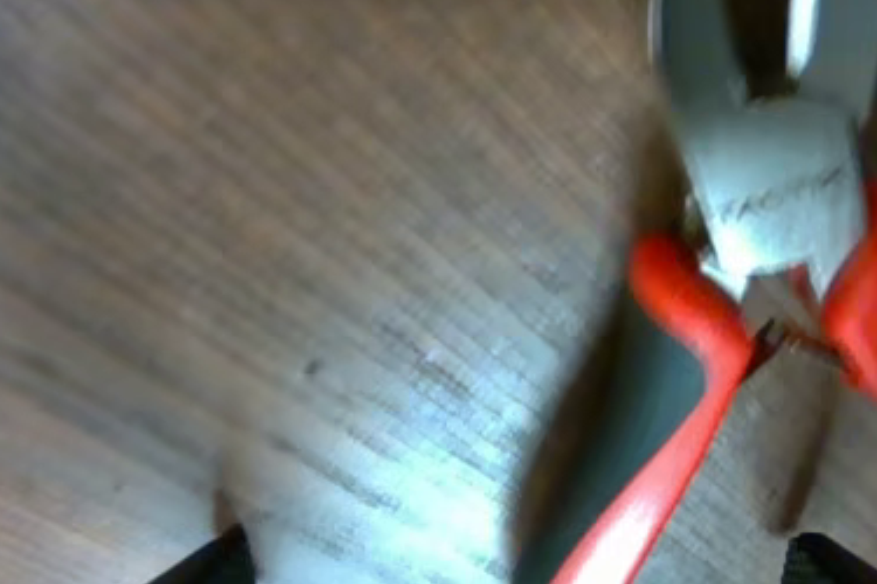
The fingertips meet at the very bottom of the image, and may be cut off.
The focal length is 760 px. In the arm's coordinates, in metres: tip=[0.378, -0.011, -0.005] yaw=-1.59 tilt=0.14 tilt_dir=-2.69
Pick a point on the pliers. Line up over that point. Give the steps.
Pliers: pixel (810, 218)
Where the gripper would land: (517, 578)
Error right in the picture ≈ 0.025 m
Error up in the picture ≈ 0.051 m
Picture right, in the arm's axes = (cos(yaw), sin(yaw)) = (cos(-1.59), sin(-1.59)) = (-0.019, -1.000)
Picture up, in the arm's axes = (-sin(yaw), cos(yaw)) = (1.000, -0.019)
Move = error right × picture right + error up × picture up = 0.025 × (-0.019, -1.000) + 0.051 × (1.000, -0.019) = (0.051, -0.026) m
Goal = tip + move = (0.378, -0.011) + (0.051, -0.026) = (0.429, -0.037) m
Length of the move = √(0.051² + (-0.026)²) = 0.057 m
Lined up already (within 0.02 m)? 0.057 ≥ 0.02, so no
